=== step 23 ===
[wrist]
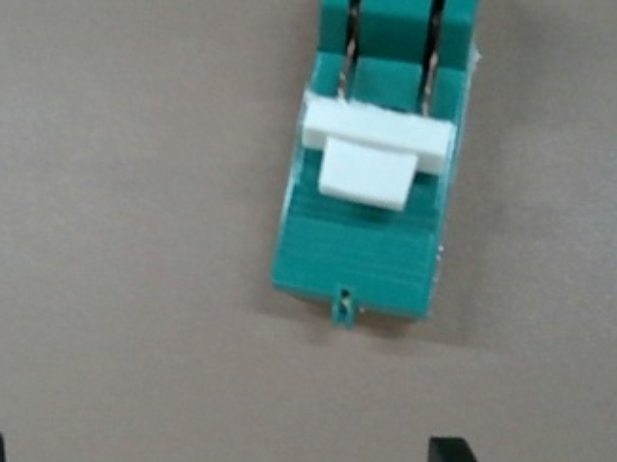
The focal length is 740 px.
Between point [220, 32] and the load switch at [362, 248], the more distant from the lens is point [220, 32].
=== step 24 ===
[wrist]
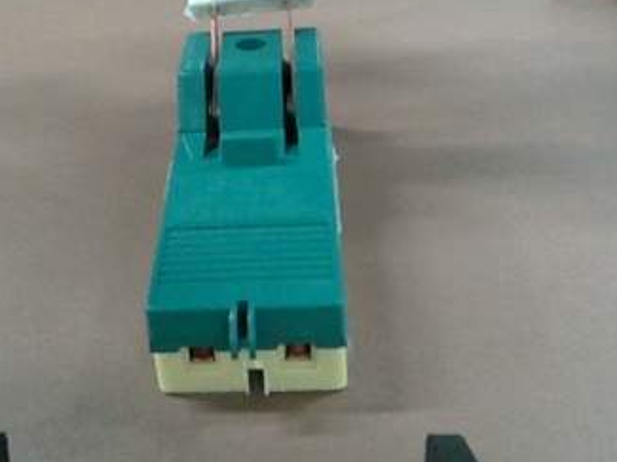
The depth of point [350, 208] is 229 mm.
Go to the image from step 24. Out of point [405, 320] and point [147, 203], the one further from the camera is point [147, 203].
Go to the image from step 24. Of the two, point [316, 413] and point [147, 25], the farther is point [147, 25].
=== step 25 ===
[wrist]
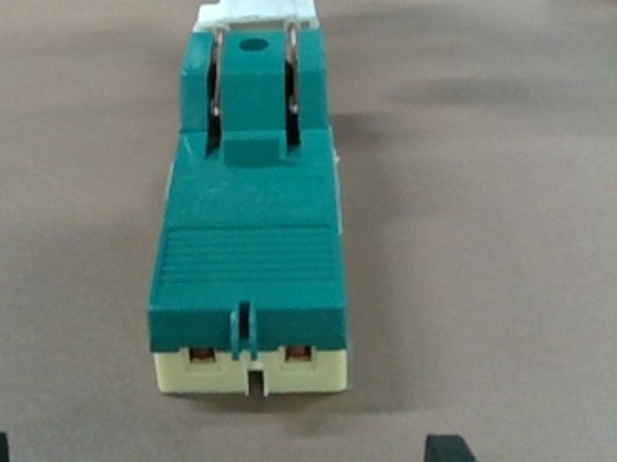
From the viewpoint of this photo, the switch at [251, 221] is 175 mm away.
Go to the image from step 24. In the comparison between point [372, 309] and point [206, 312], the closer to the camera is point [206, 312].
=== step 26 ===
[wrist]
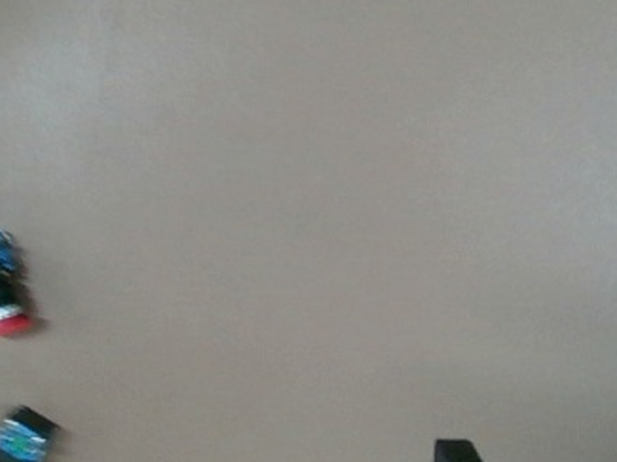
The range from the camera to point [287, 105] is 537 mm.
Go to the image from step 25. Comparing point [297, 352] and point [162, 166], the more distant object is point [162, 166].
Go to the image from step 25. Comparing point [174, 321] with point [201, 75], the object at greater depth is point [201, 75].
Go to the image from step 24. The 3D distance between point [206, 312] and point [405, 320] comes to 59 mm.
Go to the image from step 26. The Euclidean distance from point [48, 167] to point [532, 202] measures 358 mm.
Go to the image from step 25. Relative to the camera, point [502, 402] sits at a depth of 172 mm.
